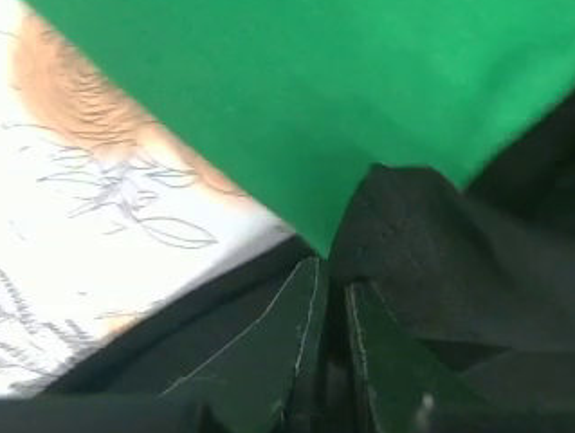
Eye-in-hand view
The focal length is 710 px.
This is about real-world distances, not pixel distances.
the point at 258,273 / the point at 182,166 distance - 36 millimeters
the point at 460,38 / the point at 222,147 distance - 57 millimeters
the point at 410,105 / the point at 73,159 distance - 94 millimeters
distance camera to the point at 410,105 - 156 millimeters
